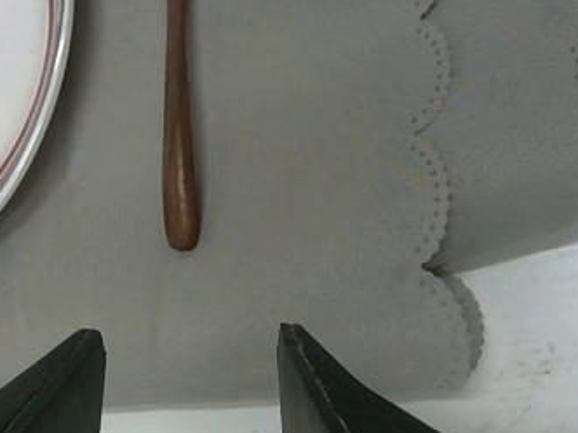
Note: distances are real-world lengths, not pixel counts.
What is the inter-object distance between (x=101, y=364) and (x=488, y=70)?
4.82 inches

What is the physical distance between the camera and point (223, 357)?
0.221 metres

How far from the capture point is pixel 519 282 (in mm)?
193

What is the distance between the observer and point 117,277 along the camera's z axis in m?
0.247

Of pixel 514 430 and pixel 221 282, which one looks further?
pixel 221 282

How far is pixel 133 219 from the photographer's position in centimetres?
24.6

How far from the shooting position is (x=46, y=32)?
0.278 m

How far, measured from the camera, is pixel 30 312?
26.7 centimetres

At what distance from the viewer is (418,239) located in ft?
0.608

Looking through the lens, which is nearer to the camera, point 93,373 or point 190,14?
point 93,373

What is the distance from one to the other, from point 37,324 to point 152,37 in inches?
4.75

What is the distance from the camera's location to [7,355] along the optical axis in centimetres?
27.1

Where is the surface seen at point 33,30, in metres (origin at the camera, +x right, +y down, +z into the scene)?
(-0.107, -0.078, 0.283)

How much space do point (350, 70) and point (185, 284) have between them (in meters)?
0.087

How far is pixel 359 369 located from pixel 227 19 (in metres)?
0.126

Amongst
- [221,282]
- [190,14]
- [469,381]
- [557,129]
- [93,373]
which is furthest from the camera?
[190,14]

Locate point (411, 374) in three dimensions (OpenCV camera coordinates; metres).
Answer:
(0.032, 0.042, 0.185)

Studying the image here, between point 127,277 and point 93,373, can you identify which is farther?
point 127,277

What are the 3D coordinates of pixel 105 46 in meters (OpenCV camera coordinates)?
(-0.071, -0.066, 0.264)

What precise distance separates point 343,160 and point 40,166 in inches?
5.29

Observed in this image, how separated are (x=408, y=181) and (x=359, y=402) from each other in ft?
0.337

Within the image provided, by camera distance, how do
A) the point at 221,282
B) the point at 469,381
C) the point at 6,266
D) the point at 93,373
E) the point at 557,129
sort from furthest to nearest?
the point at 6,266 > the point at 221,282 > the point at 469,381 > the point at 557,129 > the point at 93,373

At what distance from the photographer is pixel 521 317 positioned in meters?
0.192
